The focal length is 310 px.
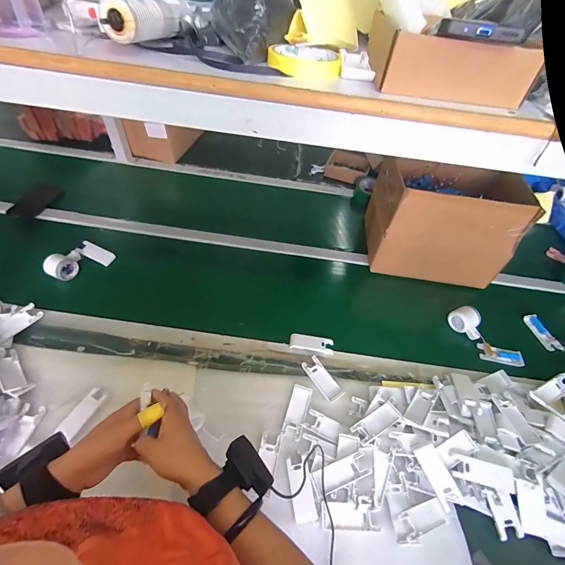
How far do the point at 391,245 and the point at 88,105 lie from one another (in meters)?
0.716

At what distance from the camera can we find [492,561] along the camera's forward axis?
51.7 cm

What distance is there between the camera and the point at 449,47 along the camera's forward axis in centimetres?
30.8

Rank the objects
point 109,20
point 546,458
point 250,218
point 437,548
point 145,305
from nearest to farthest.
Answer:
1. point 109,20
2. point 437,548
3. point 546,458
4. point 145,305
5. point 250,218

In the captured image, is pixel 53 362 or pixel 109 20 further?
pixel 53 362

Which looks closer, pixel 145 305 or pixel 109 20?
pixel 109 20

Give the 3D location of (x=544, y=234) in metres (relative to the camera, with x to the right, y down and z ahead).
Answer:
(0.925, -0.168, 1.091)

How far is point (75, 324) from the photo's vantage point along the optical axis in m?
0.710

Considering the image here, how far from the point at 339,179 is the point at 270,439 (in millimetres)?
954

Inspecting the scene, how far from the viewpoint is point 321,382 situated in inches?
26.49

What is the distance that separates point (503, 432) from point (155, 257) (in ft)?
2.994

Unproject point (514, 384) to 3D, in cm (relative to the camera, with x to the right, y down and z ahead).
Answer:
(53.8, 23.6, 71.4)

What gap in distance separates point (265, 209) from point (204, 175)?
0.270 meters

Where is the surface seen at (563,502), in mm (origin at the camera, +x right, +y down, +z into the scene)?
(488, 380, 535)

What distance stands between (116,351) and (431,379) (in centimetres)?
71.3

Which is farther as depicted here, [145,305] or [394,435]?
[145,305]

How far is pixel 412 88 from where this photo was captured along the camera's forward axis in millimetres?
341

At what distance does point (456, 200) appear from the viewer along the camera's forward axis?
73.6 cm

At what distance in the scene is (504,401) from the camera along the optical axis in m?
0.639

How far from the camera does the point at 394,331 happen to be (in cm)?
85.2

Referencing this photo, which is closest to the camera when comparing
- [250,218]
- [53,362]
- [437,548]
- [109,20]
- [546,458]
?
[109,20]

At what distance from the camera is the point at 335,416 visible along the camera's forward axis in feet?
2.070

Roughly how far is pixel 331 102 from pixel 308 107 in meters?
0.025
